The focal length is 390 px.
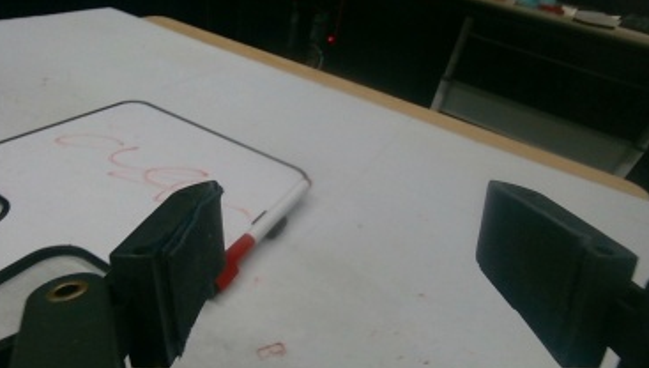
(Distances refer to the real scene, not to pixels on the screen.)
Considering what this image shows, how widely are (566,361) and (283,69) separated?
54.2 cm

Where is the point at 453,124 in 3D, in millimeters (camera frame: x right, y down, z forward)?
(166, -76, 496)

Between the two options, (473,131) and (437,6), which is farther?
(437,6)

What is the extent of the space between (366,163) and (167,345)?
0.982 ft

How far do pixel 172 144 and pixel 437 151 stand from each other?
0.843 feet

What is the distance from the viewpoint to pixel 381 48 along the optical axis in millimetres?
1741

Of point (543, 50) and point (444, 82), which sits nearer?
point (543, 50)

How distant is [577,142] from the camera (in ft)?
4.788

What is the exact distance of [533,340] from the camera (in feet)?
0.725

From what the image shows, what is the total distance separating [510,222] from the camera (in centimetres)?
8.7

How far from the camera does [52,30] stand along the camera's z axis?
1.609ft

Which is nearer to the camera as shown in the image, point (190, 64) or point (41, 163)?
point (41, 163)

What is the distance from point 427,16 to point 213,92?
4.621 ft

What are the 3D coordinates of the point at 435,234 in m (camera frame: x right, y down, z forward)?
(0.084, 0.038, 0.288)

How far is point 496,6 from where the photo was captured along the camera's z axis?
4.079 ft

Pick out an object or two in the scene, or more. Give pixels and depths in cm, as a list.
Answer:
- marker [260, 223]: 25.4 cm

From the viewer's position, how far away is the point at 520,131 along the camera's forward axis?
5.080 feet

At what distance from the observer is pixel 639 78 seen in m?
1.295
